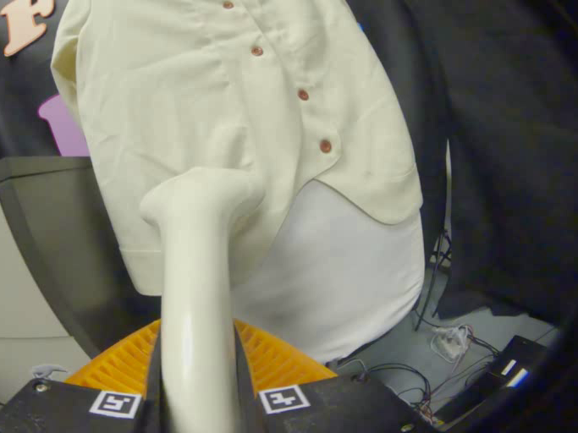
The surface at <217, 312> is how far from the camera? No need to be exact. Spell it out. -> one hundred sixteen millimetres
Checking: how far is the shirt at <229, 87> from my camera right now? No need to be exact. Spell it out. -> two hundred eighty millimetres
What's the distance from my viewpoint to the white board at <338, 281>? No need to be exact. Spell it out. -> three hundred fifty-four millimetres
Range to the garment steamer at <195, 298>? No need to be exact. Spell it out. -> one hundred fifteen millimetres
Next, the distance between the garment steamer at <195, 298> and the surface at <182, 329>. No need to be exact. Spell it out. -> eighteen millimetres
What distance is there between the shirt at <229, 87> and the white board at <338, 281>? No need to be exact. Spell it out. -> three hundred two millimetres
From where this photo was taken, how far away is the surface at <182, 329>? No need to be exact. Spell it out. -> one hundred three millimetres
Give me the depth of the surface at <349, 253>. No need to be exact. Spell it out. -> three hundred fifty-one millimetres
